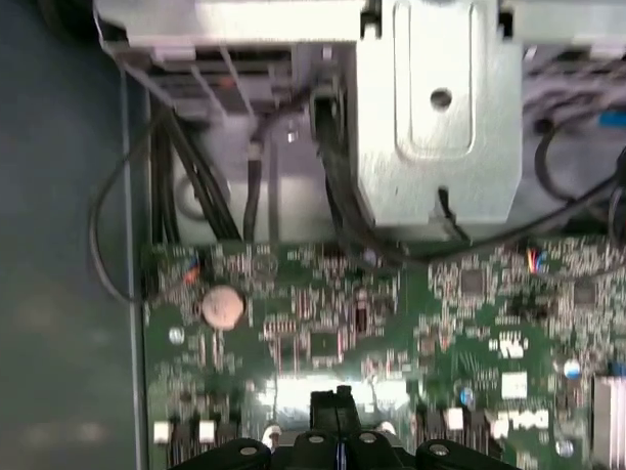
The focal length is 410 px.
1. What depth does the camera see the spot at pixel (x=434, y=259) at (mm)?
Approximately 188 mm
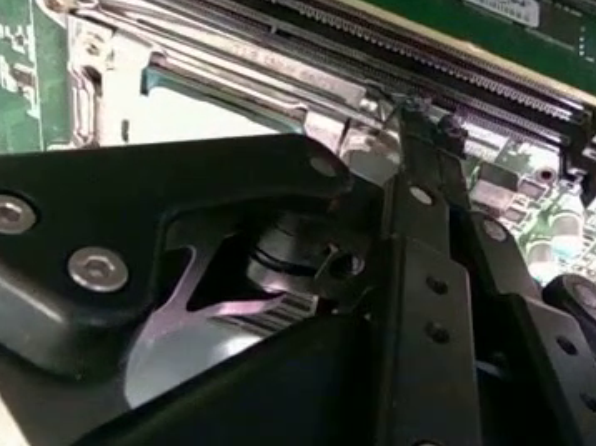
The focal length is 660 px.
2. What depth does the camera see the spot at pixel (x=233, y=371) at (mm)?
Approximately 75 mm
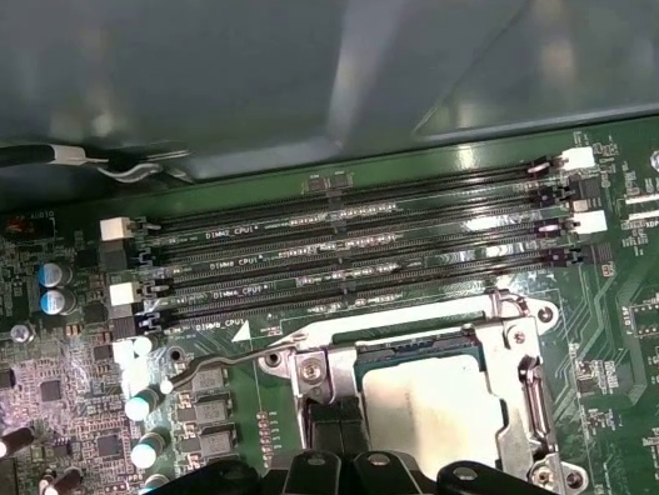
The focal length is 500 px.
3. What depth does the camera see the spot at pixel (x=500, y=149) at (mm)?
Approximately 173 mm
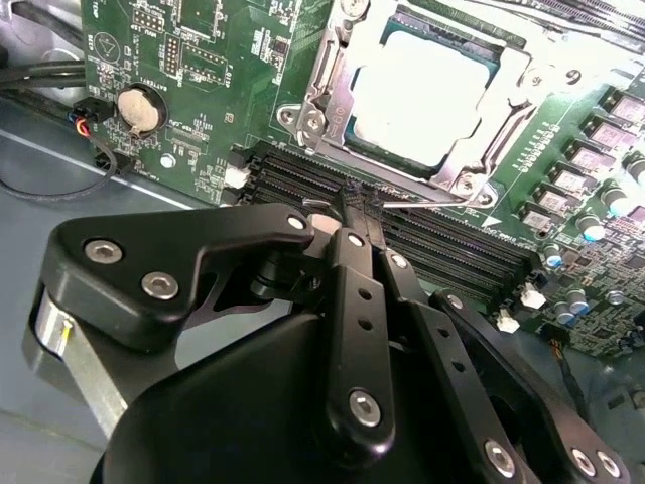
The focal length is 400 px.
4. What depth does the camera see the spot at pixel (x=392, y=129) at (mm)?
Approximately 159 mm
